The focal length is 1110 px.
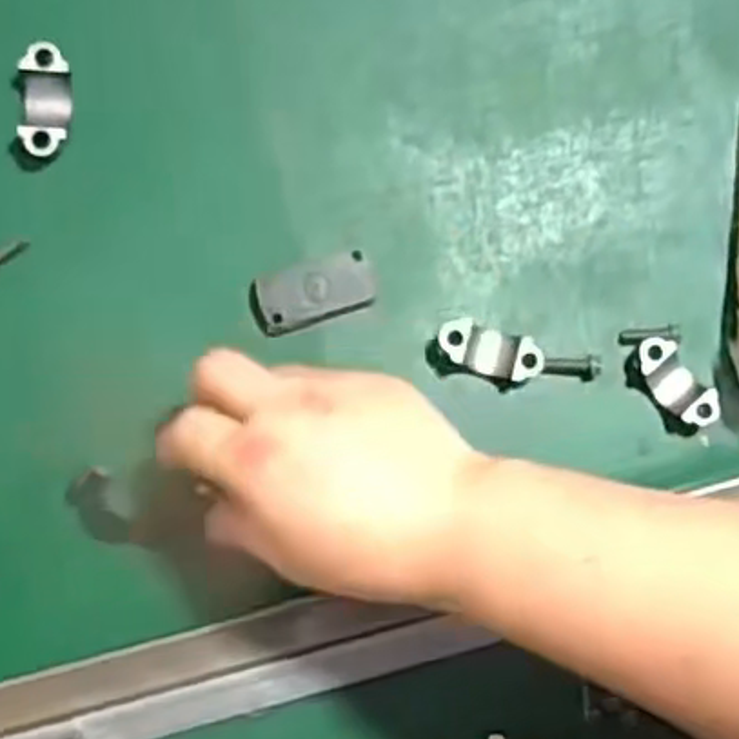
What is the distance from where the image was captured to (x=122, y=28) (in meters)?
0.466

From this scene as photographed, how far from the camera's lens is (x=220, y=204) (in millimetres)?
456

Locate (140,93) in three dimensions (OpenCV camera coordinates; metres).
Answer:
(-0.091, -0.111, 0.459)

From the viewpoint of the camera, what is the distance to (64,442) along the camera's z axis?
456 mm

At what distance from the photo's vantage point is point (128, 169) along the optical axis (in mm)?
458

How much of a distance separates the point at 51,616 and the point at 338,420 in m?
0.166

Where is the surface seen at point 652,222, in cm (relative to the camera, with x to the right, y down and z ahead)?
(12.4, -6.4, 47.8)

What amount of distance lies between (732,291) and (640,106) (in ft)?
0.296

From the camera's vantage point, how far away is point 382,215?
46.4 cm

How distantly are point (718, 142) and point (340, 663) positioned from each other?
0.907ft

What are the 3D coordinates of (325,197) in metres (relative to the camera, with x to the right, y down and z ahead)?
(-0.017, -0.071, 0.461)

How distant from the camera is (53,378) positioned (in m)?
0.458

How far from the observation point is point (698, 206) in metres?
0.481

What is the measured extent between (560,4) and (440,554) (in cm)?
26.4

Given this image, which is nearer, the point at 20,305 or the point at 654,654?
the point at 654,654

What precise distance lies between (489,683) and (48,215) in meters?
0.264

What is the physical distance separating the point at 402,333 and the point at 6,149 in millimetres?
176

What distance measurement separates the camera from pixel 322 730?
1.533 feet

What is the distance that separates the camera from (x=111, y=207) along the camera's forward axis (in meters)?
0.458

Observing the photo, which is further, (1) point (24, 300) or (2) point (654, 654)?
(1) point (24, 300)
